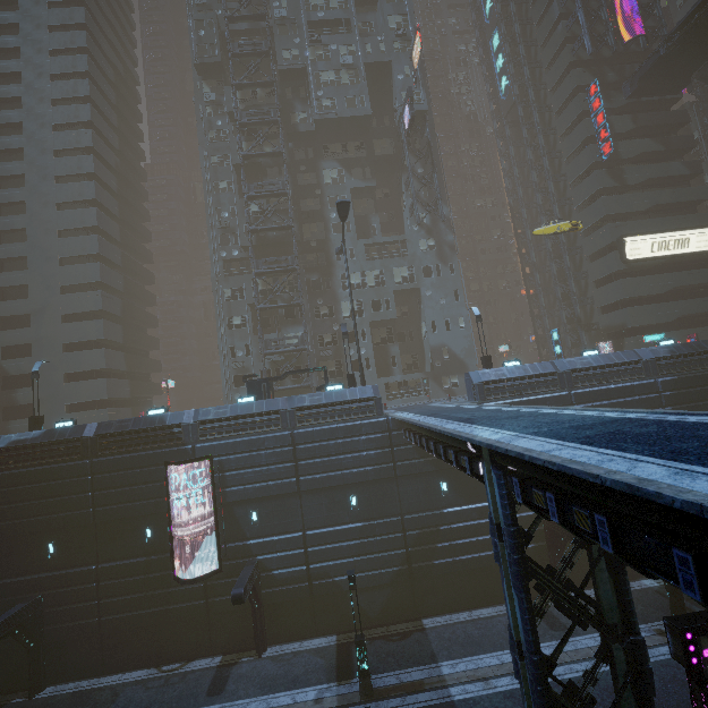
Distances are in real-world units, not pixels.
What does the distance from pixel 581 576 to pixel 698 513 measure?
82.1 feet

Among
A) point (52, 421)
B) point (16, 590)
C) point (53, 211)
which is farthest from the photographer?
point (53, 211)

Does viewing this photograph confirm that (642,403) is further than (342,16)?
No

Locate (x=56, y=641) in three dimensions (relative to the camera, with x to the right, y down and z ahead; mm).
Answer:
(-16838, 16262, 20340)

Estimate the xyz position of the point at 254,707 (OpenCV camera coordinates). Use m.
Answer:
(-4.63, 16.37, 16.72)

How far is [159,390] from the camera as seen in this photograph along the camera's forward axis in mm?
46354

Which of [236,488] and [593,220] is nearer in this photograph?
[236,488]

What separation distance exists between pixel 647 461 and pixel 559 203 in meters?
49.5

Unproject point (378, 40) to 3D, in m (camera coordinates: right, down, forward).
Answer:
(2.63, -33.46, 38.78)

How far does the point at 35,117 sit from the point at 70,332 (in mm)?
24040

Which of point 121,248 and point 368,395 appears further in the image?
point 121,248

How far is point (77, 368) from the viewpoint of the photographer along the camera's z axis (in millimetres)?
35692

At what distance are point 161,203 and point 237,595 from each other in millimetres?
72167

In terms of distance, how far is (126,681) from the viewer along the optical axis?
770 inches

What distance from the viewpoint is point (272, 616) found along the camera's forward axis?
2111 centimetres

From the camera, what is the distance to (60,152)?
38816 mm

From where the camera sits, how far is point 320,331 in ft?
123

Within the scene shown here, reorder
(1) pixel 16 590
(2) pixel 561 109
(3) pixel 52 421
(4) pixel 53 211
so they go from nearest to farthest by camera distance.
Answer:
(1) pixel 16 590
(3) pixel 52 421
(4) pixel 53 211
(2) pixel 561 109

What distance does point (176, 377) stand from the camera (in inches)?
2557

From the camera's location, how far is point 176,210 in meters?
69.0

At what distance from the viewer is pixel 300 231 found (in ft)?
127

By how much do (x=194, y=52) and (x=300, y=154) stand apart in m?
15.1

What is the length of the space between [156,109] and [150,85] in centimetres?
618
